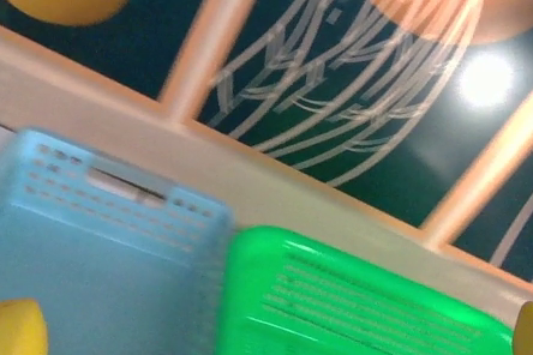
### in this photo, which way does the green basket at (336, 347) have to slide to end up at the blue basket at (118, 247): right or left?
left

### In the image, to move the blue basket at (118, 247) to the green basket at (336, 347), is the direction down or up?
down

